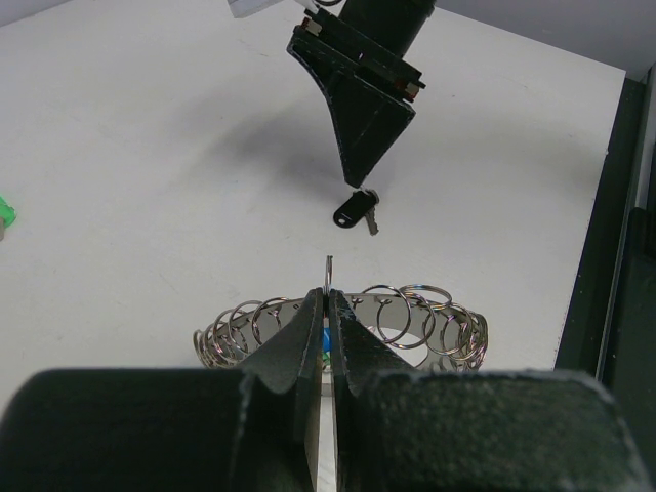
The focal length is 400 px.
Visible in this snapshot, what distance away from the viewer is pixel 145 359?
26.6cm

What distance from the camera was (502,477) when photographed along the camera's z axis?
0.093ft

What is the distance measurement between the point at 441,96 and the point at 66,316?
443mm

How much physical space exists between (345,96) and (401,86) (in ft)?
0.13

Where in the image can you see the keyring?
(410,313)

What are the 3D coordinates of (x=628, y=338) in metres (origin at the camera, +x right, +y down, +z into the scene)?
(0.231, 0.067, 0.307)

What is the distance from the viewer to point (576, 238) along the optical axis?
368 millimetres

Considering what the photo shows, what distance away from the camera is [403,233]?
1.148ft

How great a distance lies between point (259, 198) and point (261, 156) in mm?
56

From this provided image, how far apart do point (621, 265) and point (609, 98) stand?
11.13 inches

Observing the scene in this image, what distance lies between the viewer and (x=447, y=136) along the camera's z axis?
43.6 centimetres

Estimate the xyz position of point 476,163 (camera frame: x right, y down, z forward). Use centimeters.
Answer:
(15.1, -9.2, 41.4)

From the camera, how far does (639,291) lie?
33.4 centimetres

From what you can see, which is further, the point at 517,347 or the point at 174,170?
the point at 174,170

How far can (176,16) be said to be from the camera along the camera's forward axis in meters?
0.54

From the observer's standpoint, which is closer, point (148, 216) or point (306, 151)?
point (148, 216)

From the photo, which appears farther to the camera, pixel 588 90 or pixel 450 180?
pixel 588 90

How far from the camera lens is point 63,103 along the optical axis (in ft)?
1.36
